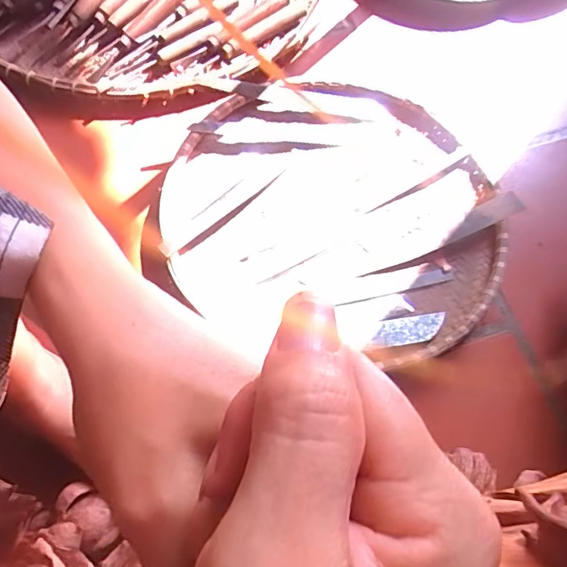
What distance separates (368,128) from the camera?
22.06 inches

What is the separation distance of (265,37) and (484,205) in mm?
311

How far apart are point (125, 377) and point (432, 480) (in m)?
0.087

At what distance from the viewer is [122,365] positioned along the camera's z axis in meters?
0.145

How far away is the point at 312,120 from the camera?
22.18 inches

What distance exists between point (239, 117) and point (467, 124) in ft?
1.573

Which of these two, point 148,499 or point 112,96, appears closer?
point 148,499

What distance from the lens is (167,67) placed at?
1.860ft

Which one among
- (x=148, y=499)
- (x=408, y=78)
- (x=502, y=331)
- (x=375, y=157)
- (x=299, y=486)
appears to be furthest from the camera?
(x=408, y=78)

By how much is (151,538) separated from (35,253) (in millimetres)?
94

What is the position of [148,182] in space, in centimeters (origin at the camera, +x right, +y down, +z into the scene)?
(-14.5, -10.9, 54.8)

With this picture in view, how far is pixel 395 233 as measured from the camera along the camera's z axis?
520 millimetres

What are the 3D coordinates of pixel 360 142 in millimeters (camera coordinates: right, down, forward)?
(83, -153, 553)

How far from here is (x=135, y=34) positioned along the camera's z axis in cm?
55.9

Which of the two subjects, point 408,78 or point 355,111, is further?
point 408,78

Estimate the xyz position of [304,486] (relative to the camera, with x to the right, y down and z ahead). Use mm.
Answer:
(4, 34, 84)

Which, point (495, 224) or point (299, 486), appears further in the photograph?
point (495, 224)

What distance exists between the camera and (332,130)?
0.559 m

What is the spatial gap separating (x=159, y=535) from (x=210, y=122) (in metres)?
0.460

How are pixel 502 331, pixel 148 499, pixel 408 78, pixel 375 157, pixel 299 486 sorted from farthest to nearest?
pixel 408 78, pixel 375 157, pixel 502 331, pixel 148 499, pixel 299 486

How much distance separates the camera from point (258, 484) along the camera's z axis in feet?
0.281

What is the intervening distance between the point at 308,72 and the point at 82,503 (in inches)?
18.98

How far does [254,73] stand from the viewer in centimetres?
56.5
